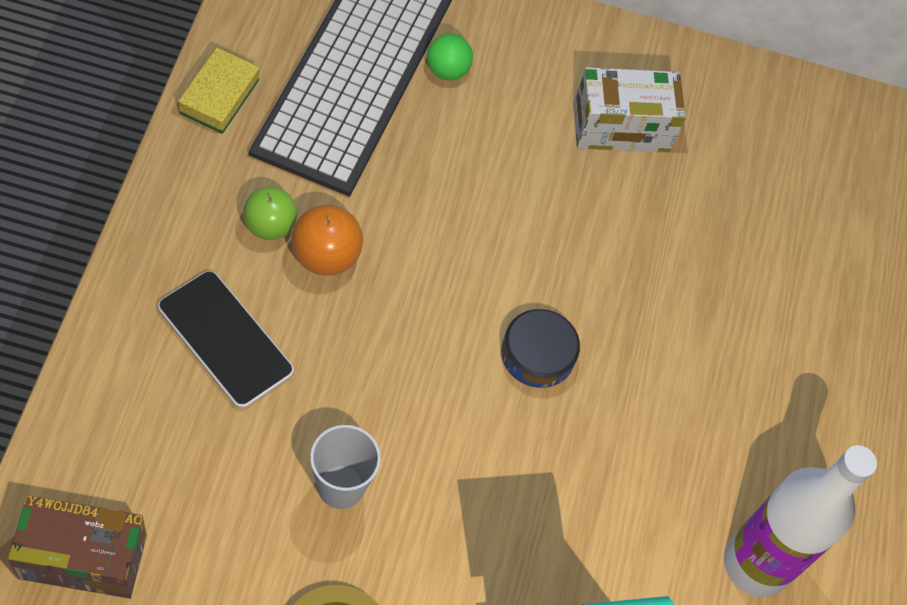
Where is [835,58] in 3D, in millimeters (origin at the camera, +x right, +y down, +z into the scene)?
(490, -313, 1889)

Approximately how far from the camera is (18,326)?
92.21 inches

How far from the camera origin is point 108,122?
2.537 m

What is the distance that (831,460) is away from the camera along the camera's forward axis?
164.8 centimetres

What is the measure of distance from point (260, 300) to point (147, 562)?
0.322 meters

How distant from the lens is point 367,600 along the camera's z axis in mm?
1485

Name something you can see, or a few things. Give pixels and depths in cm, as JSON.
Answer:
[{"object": "bottle", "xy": [796, 524], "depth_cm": 139.7}, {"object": "box", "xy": [78, 546], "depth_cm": 143.1}]

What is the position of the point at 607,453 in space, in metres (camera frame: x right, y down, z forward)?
(0.169, 0.166, 1.618)

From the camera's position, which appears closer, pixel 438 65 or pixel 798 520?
pixel 798 520

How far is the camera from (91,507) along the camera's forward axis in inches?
57.10

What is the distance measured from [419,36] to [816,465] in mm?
705

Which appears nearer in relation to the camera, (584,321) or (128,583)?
(128,583)

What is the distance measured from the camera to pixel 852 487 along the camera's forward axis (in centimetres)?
133.5

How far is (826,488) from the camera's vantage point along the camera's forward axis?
1.357m

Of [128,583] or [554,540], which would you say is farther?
[554,540]

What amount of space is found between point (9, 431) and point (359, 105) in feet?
2.852

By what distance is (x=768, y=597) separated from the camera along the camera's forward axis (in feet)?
5.131

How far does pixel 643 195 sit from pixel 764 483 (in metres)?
0.382
